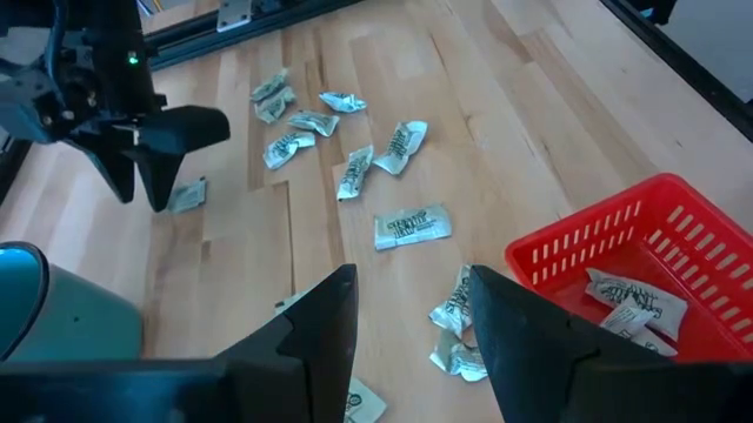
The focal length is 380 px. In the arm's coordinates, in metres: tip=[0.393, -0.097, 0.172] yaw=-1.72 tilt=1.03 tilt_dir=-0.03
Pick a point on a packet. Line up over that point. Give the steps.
Packet: at (414, 225)
Going straight down, the gripper lands at: (448, 405)
Gap right in the image ≈ -0.011 m
Gap up in the image ≈ 0.128 m
Image right, in the arm's axes = (cos(yaw), sin(yaw)) = (cos(-1.72), sin(-1.72)) = (-0.149, -0.989)
Image up, in the arm's axes = (-sin(yaw), cos(yaw)) = (0.989, -0.149)
Move = gap right × image right + gap up × image up = -0.011 × (-0.149, -0.989) + 0.128 × (0.989, -0.149) = (0.128, -0.008) m
Target = tip + move = (0.393, -0.097) + (0.128, -0.008) = (0.521, -0.105) m
Distance to move = √(0.128² + (-0.008)²) = 0.128 m
Already lined up (within 0.02 m)? 0.128 ≥ 0.02, so no
